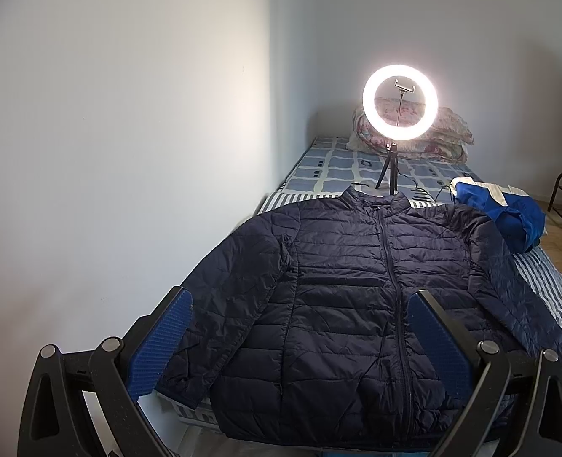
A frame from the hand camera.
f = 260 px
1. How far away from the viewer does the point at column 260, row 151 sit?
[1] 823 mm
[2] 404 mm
[1]
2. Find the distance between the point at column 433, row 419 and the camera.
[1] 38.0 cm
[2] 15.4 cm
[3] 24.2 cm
[3]
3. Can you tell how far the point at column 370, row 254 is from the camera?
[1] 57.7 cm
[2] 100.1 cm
[1]
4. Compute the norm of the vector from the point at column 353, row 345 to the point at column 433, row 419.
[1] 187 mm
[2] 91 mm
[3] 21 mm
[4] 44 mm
[1]
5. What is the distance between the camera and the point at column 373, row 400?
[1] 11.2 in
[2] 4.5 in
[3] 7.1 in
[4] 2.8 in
[1]
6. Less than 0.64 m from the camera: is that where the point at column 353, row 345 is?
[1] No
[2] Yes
[2]
